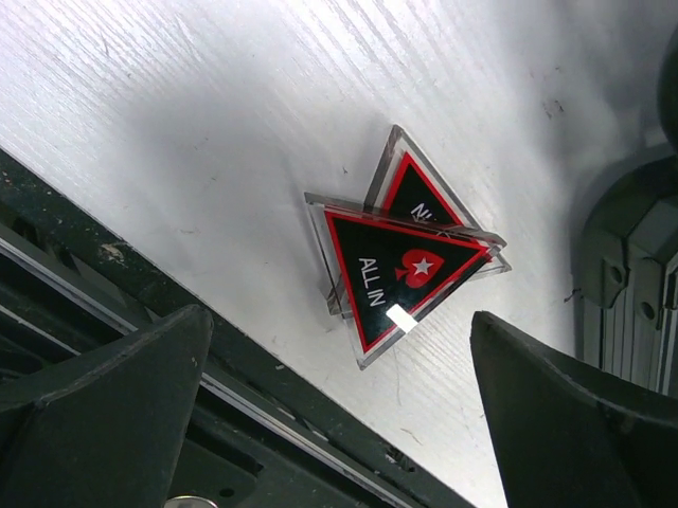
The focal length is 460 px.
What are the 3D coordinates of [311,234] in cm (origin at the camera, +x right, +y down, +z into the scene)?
(-0.9, -0.7, 16.3)

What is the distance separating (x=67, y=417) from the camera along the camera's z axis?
0.076m

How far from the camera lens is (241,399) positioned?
7.89 inches

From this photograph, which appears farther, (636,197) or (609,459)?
(636,197)

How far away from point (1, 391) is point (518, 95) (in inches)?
6.21

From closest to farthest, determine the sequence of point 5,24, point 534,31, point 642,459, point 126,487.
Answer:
point 642,459 < point 126,487 < point 5,24 < point 534,31

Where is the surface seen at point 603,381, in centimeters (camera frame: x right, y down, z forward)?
(4.8, 2.3, 8.1)

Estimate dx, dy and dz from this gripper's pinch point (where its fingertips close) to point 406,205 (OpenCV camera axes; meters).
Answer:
(0.024, -0.035, 0.008)

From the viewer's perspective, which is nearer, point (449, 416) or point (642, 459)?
point (642, 459)

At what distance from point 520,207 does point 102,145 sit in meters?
0.144

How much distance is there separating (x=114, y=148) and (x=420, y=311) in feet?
0.372

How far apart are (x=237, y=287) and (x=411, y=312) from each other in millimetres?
64

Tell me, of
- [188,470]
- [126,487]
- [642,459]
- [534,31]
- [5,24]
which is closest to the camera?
[642,459]

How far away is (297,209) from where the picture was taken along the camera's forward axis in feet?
0.518

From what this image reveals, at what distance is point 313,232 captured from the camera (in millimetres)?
163

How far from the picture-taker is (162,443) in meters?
0.112

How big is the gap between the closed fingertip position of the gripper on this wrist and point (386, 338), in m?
0.029

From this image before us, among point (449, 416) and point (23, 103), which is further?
point (449, 416)

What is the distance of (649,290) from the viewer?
13.8cm

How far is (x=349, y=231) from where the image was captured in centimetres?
14.7

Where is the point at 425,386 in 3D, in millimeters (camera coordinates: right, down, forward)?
(39, 60, 206)

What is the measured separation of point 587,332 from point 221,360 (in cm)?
15.2

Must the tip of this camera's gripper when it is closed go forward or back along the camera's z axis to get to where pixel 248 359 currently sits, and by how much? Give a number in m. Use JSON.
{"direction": "forward", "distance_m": 0.039}

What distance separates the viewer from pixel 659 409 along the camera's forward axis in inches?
2.52

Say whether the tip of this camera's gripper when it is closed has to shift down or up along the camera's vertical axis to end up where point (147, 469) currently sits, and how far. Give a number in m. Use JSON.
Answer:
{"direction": "down", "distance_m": 0.030}

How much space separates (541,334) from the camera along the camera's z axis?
0.202m
